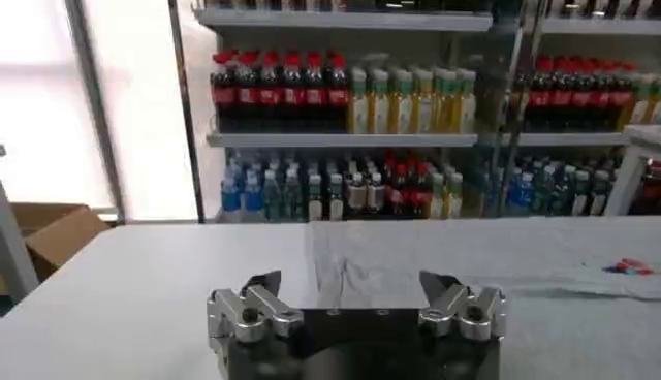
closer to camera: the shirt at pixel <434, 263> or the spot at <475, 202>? The shirt at pixel <434, 263>
